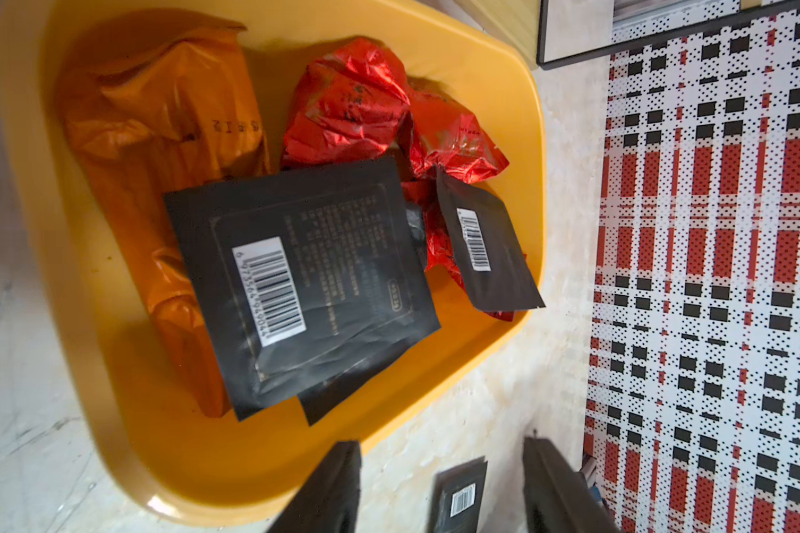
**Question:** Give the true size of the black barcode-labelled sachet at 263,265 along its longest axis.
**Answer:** Roughly 35 millimetres

